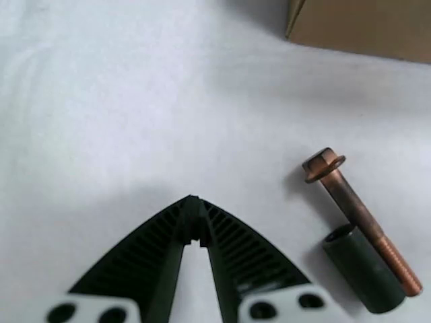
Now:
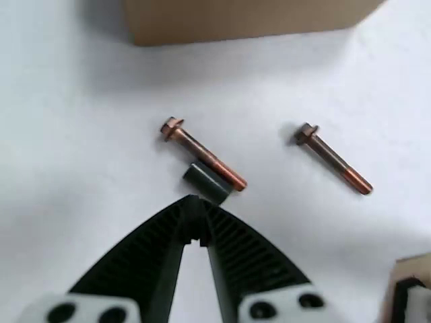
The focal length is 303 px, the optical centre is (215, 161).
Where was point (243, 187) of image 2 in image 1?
[416, 292]
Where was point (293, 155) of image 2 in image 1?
out of view
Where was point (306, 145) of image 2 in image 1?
out of view
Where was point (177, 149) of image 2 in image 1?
[319, 199]
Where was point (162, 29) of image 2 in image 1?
[346, 23]
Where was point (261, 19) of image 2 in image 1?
out of view
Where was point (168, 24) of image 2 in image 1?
[361, 16]
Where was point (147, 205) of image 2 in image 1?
hidden
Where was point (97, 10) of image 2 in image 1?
out of view
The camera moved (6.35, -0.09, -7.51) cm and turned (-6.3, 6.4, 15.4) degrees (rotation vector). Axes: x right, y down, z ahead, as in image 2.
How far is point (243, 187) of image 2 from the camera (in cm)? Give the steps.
Match in image 1: (416, 292)
Lens distortion: small
With the camera's turn undone = (416, 292) rotated by (6.3, -6.4, -15.4) degrees = (386, 200)
Parallax in x = 386 - 243 = 143 px
Pixels from centre = 386 - 215 = 171 px
Depth = (focal length * move right - pixels from centre * move ahead) / parallax = (303 * 6.35 - 171 * (-7.51)) / 143 = (1924.05 - (-1284.21)) / 143 = 3208.26 / 143 = 22.4 cm
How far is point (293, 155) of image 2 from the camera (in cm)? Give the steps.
Match in image 1: out of view, so can't triangulate
Estimated depth ≈ 24.1 cm
